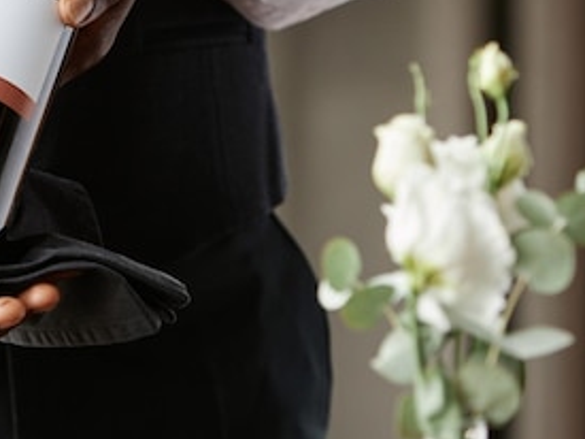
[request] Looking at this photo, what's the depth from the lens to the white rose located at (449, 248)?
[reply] Around 4.4 feet.
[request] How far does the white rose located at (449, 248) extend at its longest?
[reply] Around 0.3 feet.
